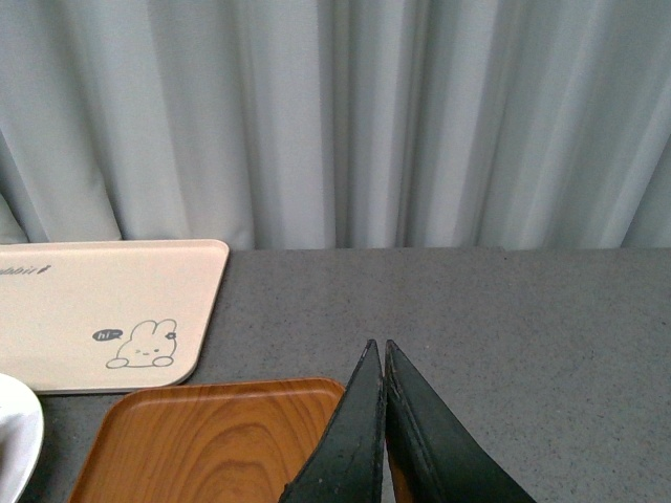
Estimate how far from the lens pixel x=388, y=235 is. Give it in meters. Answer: 0.634 meters
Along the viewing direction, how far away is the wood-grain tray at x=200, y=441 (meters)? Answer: 0.358 meters
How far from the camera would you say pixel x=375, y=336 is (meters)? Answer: 0.472 meters
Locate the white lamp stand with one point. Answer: Not in frame
